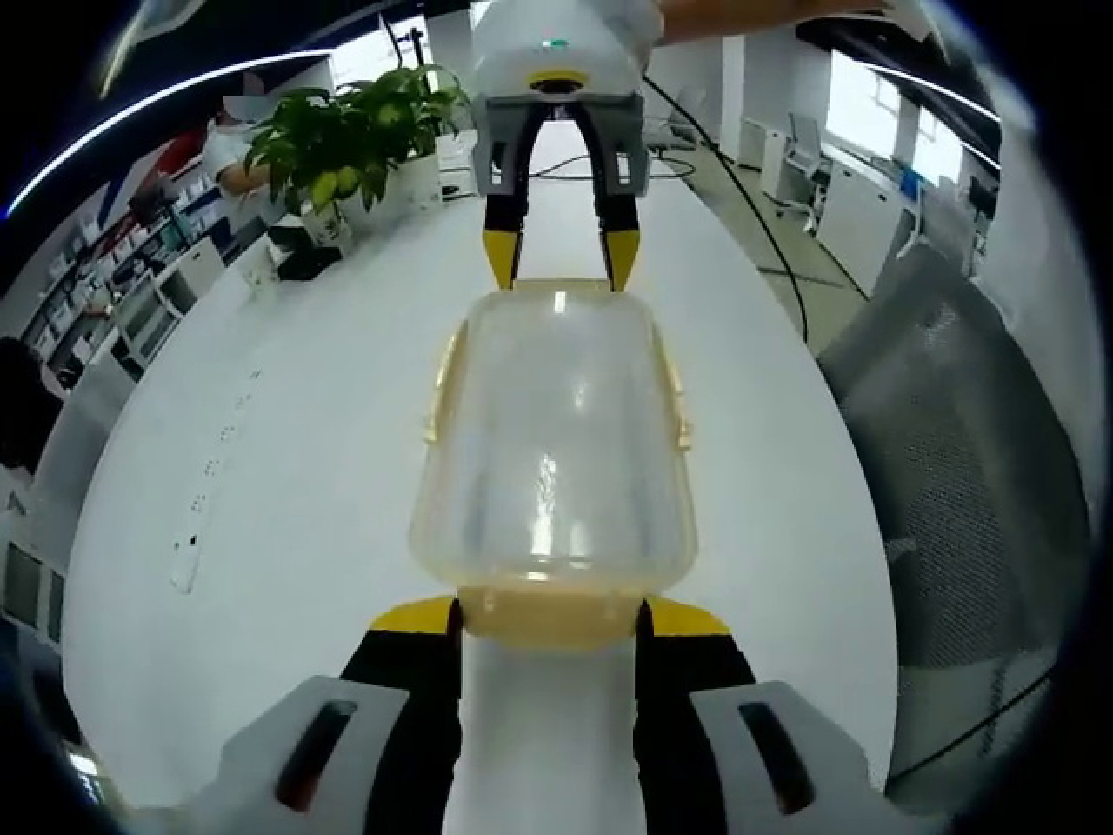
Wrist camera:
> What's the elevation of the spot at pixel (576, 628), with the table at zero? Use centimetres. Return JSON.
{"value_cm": 7.9}
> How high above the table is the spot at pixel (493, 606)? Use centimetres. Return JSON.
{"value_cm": 8.4}
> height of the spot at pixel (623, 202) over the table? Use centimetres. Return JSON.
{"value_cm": 13.4}
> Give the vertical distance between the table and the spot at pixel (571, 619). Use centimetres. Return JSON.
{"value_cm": 8.1}
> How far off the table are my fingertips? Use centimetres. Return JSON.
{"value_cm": 7.8}
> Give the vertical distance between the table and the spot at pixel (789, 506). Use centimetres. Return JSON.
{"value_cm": 0.0}
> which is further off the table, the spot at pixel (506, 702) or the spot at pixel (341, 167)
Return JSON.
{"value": "spot at pixel (341, 167)"}
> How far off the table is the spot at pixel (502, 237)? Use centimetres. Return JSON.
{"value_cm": 11.7}
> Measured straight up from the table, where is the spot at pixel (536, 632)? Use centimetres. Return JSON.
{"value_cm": 7.9}
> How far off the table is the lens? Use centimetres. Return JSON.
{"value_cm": 20.8}
